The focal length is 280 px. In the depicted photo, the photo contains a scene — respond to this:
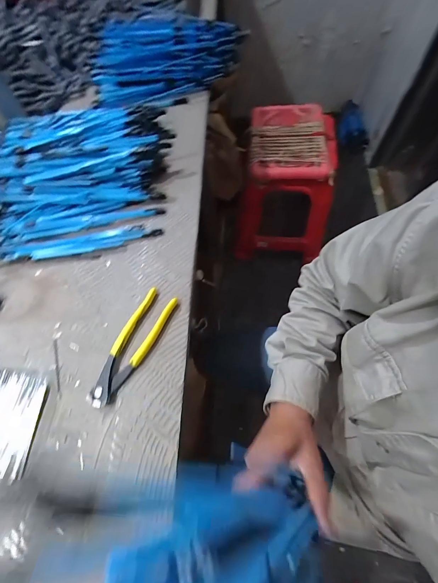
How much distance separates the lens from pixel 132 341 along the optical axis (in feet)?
1.279

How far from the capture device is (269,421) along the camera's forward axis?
12.19 inches

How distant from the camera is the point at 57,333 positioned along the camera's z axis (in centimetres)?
40.7

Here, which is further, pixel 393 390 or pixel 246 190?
pixel 246 190

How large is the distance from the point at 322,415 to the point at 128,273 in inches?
14.26

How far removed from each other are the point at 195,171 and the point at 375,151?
1275mm

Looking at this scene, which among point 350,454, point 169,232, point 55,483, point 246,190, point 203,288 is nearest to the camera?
point 55,483

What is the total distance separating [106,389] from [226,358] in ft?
1.138

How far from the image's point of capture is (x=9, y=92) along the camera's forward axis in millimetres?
570

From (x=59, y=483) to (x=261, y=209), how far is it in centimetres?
107.8

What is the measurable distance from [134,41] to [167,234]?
422 mm

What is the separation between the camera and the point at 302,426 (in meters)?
0.291

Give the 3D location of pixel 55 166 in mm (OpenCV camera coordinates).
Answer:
(-270, -206, 462)

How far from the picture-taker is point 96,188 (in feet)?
1.522

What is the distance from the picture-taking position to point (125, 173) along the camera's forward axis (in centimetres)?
47.6

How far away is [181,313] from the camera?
0.402m

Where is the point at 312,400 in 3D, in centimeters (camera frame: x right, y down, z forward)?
(10.5, 12.4, 31.8)

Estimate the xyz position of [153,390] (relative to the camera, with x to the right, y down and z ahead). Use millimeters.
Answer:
(-84, 128, 363)

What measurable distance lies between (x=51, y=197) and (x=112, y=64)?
0.327 m

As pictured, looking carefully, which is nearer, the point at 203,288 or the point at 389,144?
the point at 203,288

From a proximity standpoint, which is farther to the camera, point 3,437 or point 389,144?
point 389,144

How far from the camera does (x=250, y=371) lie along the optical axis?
2.103ft

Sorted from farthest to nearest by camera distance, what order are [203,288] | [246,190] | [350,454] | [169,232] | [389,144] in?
[389,144], [246,190], [203,288], [169,232], [350,454]
